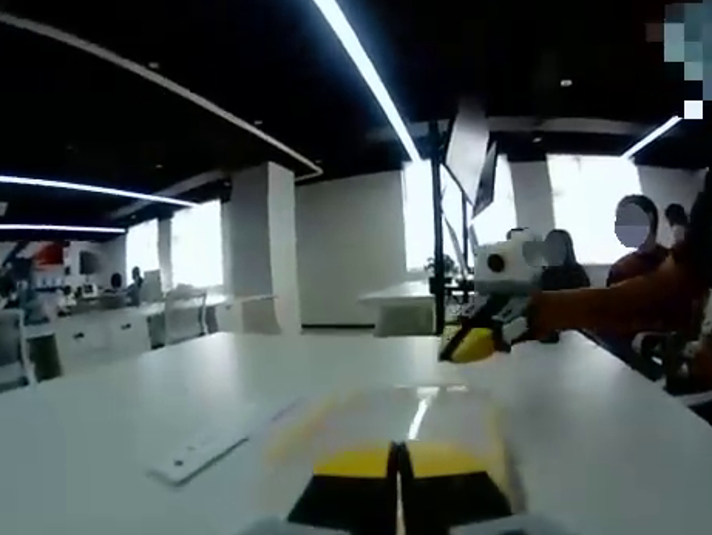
Query: What depth does the camera see the point at (326,282) at (meters)? Leave out the unit.
Result: 5.59
Query: How far does the camera sit from the point at (522,121) (meters)? Leave out the unit.
Result: 3.63
Query: Which one is more distant from the lens: the point at (515,127) or the point at (164,453)?
Result: point at (515,127)
Query: Which is at less depth: the point at (402,200) or the point at (227,438)?
Result: point at (227,438)
Query: Let me know the depth of the point at (482,367). I need it in meters. Leave out the unit.
Result: 0.56
Query: The point at (515,127) and the point at (402,200): distance (meters)? Leave out the unit.
Result: 2.17
